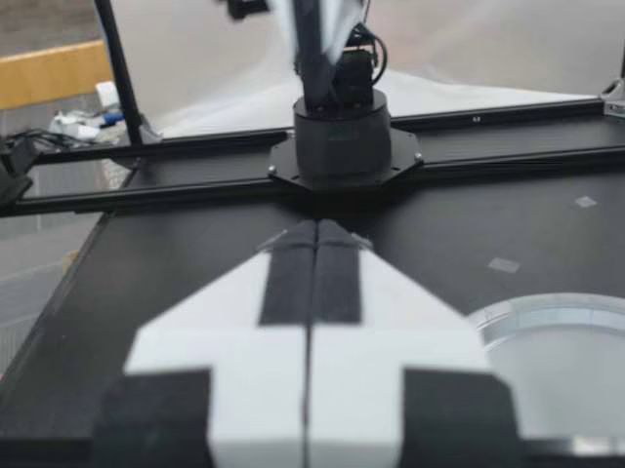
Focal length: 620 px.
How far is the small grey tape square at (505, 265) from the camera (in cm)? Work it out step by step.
Physical span ~ 2.9 cm
Opposite edges: (490, 261), (518, 269)
Span in pixels = sqrt((518 - 490)**2 + (269 - 261)**2) = 29 px
Depth = focal length * physical span / span in pixels = 620 * 2.9 / 29 = 62.0 cm
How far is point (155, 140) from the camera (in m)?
1.042
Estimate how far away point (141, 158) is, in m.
1.022
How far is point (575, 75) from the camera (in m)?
1.030
